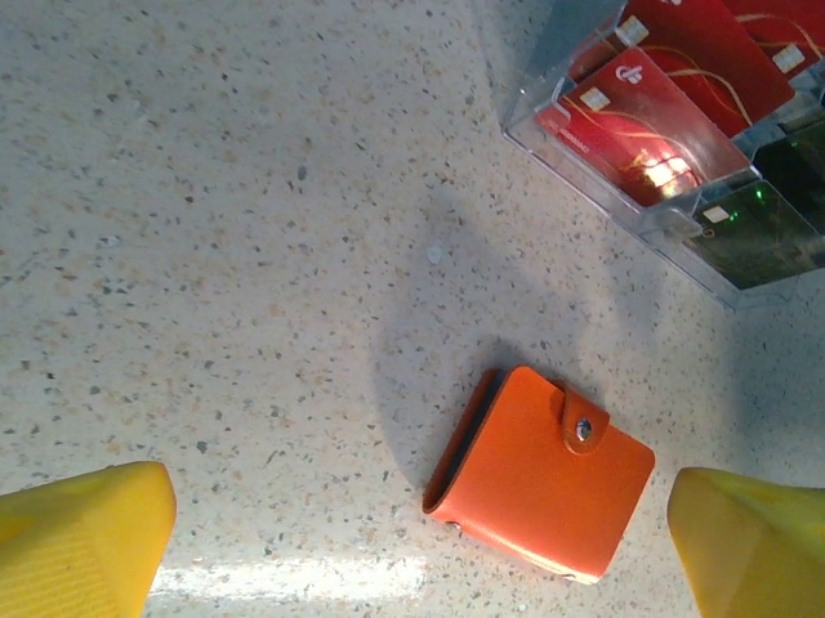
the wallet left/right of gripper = right
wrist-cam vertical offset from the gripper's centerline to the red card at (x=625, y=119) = up 4.7 centimeters
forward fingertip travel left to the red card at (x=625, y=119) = 16.9 centimeters
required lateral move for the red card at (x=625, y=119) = right
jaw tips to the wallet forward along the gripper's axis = 9.6 centimeters
